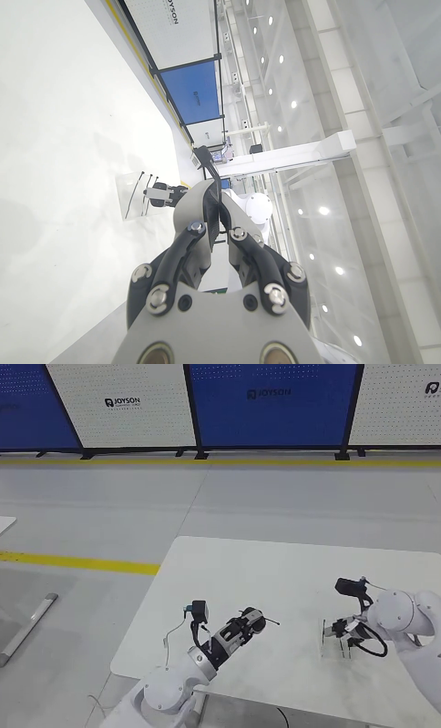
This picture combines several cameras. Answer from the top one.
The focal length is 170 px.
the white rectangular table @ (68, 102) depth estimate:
23 cm
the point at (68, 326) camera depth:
17 cm
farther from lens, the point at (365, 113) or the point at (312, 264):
the point at (312, 264)
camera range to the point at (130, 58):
168 cm
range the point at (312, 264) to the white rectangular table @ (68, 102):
528 cm
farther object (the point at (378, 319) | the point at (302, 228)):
the point at (302, 228)
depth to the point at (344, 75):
266 cm
